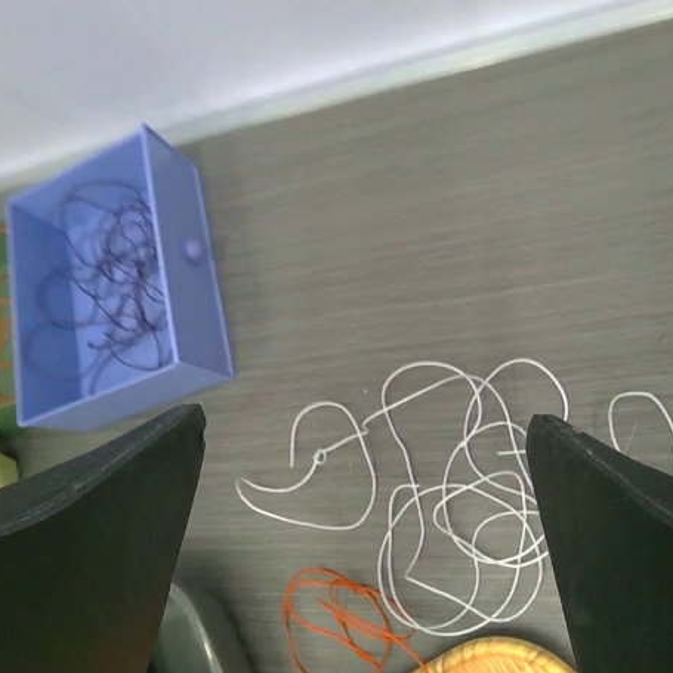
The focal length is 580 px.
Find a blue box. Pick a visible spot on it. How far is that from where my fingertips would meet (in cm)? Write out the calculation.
Where the fingertips would meet: pixel (362, 424), depth: about 14.9 cm
Blue box: pixel (120, 326), depth: about 54.7 cm
Forward = object depth - fingertip depth = 54.7 - 14.9 = 39.8 cm
Right of the fingertips: about -23.7 cm
Down from the fingertips: about -4.5 cm
Distance = sqrt(forward^2 + right^2 + down^2) = sqrt(39.8^2 + (-23.7)^2 + (-4.5)^2) = 46.5 cm
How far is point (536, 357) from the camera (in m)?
0.412
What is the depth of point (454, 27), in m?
0.486
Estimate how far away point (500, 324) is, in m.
0.425
